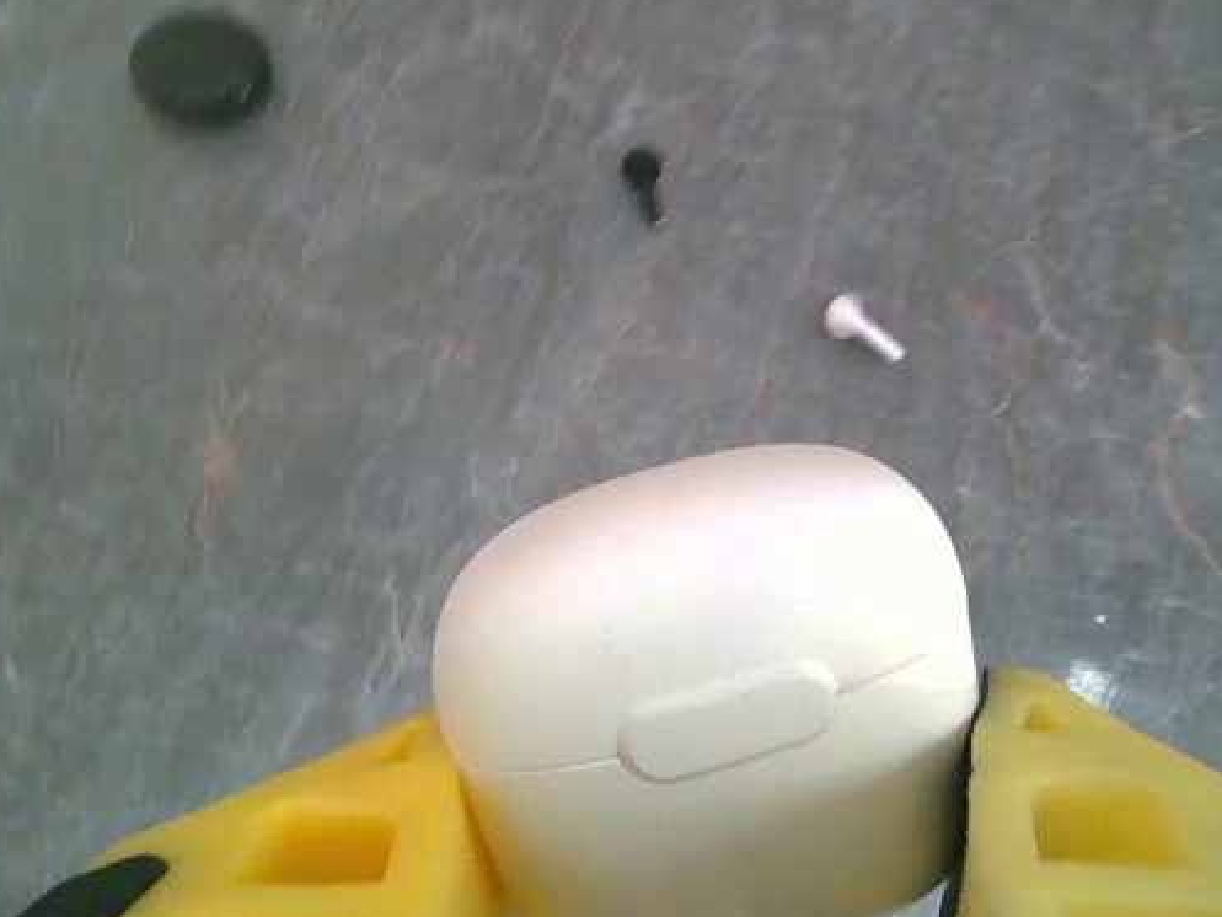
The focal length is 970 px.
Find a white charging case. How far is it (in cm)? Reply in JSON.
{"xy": [706, 674], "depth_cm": 7.1}
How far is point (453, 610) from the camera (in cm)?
7.5
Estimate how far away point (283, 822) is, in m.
0.07
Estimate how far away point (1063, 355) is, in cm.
38.2
